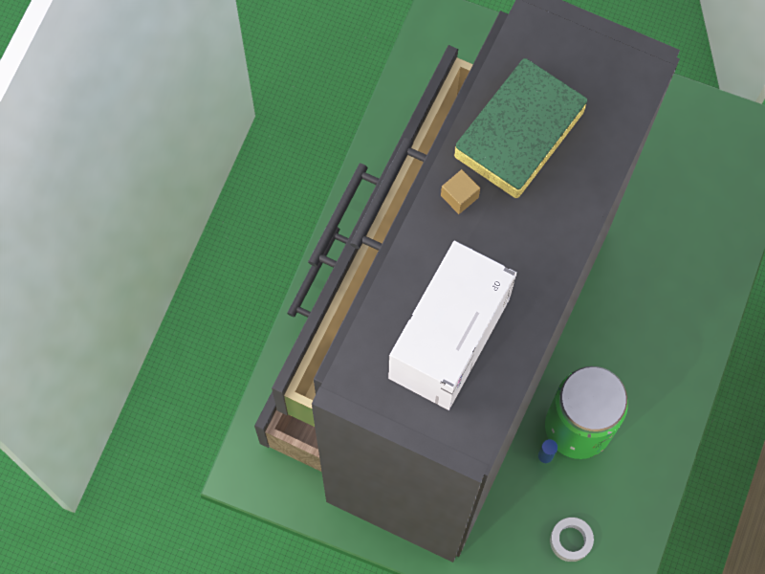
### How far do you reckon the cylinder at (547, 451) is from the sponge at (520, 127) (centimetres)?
51

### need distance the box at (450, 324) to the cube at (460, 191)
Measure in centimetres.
16

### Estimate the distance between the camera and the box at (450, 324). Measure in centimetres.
135

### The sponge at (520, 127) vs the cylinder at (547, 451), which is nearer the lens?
sponge

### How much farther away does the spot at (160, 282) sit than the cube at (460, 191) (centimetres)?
110

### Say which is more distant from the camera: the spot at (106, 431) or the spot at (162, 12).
spot at (106, 431)

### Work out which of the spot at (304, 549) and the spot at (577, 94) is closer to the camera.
spot at (577, 94)

